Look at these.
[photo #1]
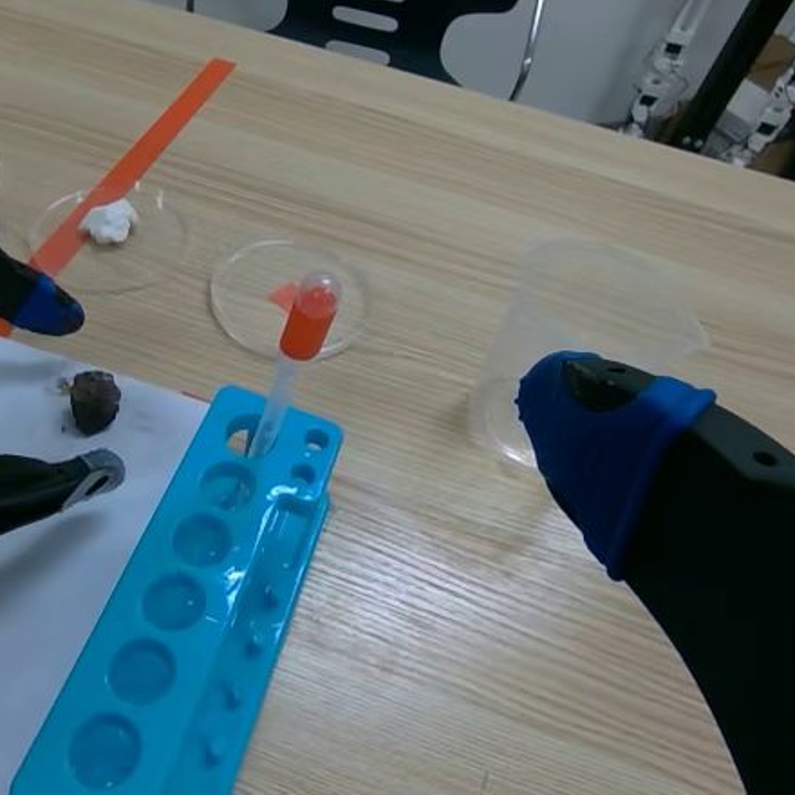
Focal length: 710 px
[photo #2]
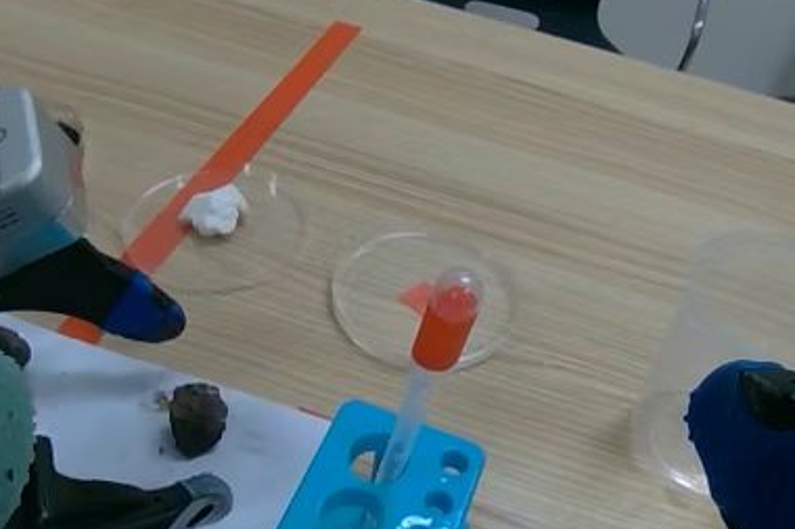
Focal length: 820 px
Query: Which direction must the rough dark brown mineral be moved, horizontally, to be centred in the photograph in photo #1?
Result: right
